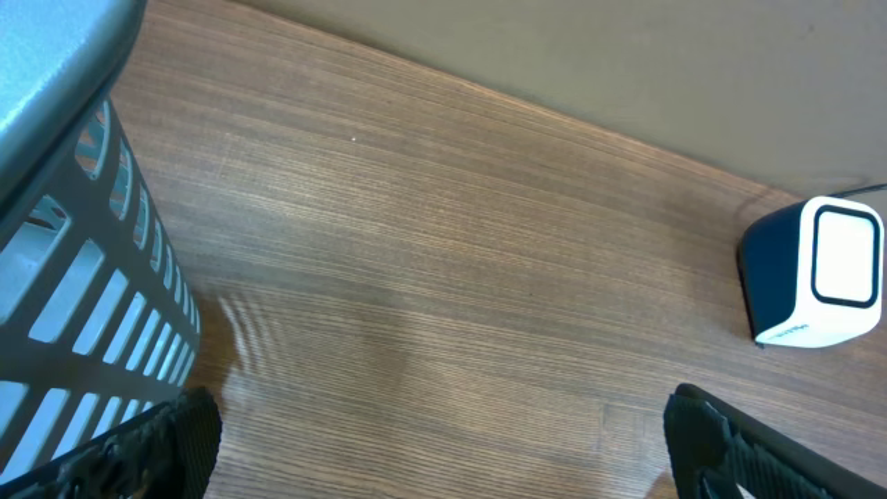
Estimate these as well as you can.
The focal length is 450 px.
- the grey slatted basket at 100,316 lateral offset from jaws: Left: 10.9 centimetres
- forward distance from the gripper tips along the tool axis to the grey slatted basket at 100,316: 4.7 centimetres
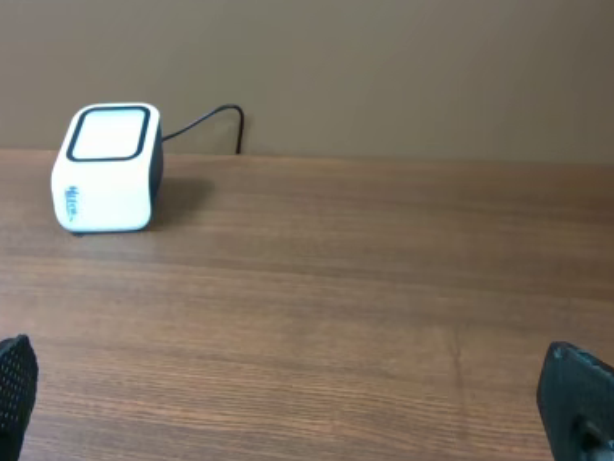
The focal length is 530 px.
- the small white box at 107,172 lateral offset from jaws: Left: 16.5 centimetres
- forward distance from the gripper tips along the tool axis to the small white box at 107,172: 35.6 centimetres
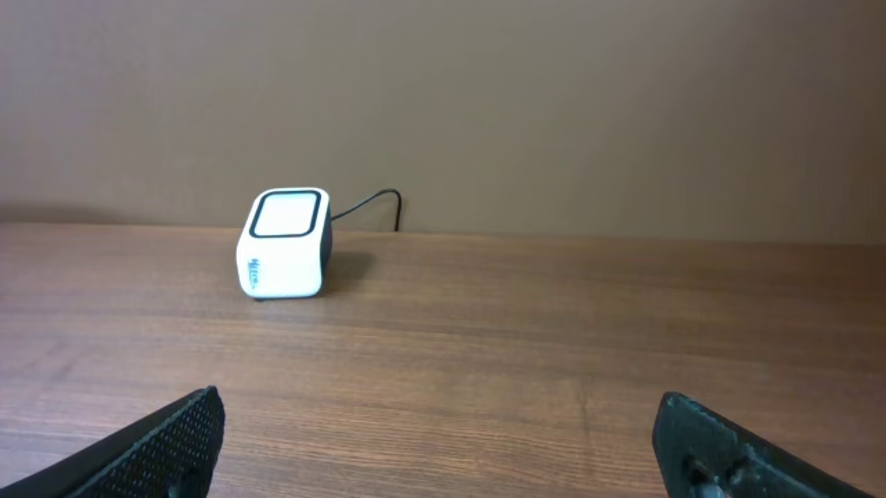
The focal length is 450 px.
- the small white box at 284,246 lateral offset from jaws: Left: 16.4 centimetres
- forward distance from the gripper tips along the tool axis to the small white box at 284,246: 35.6 centimetres
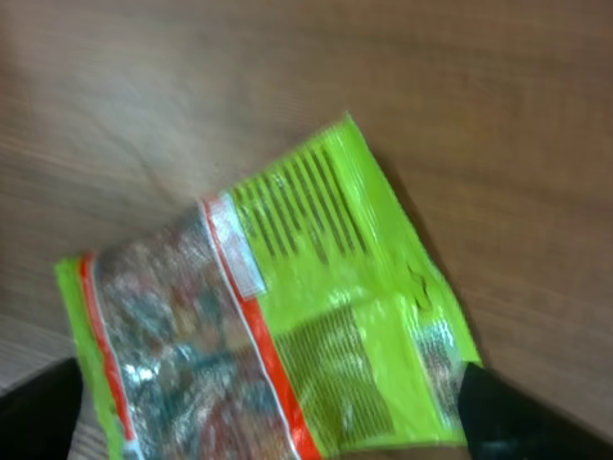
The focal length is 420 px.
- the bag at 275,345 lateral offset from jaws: Right: 0.2 centimetres
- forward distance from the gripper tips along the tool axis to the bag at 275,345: 8.4 centimetres
